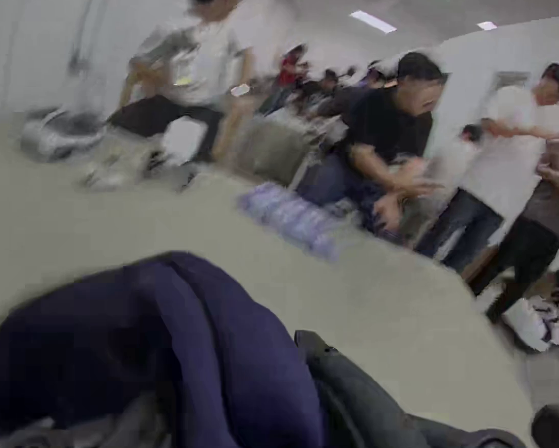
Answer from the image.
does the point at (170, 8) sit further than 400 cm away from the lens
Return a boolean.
false

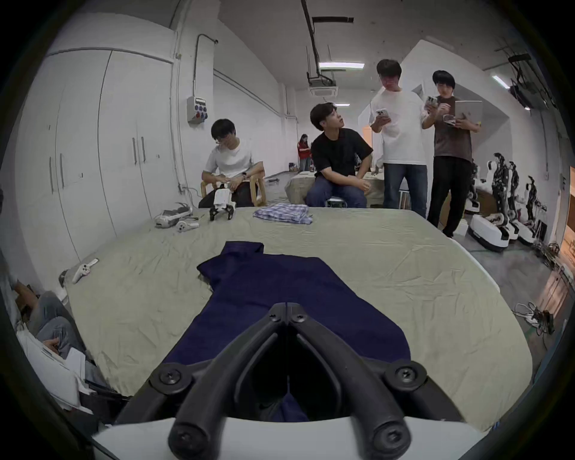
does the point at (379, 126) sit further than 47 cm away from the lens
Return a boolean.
true

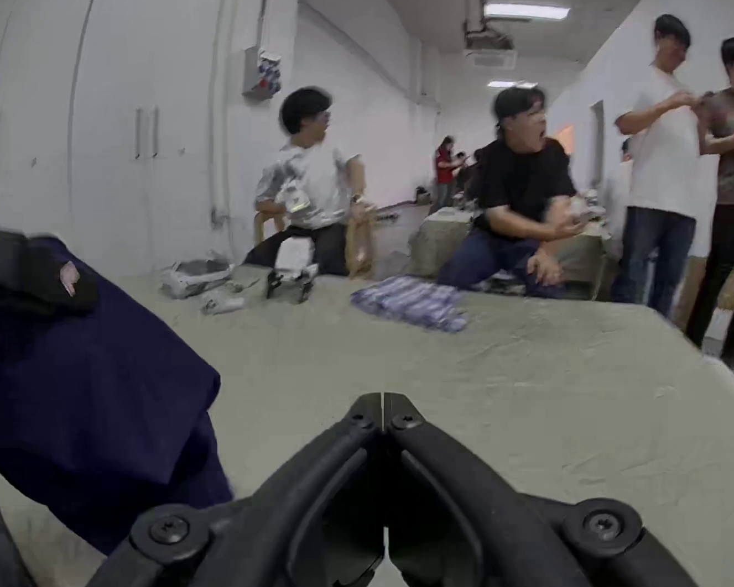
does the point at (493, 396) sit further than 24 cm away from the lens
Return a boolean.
true

